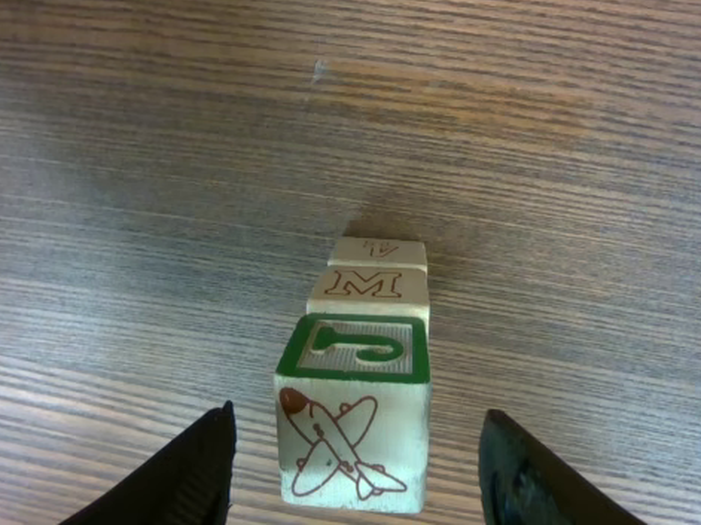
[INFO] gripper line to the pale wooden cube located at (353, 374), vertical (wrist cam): up by 16mm
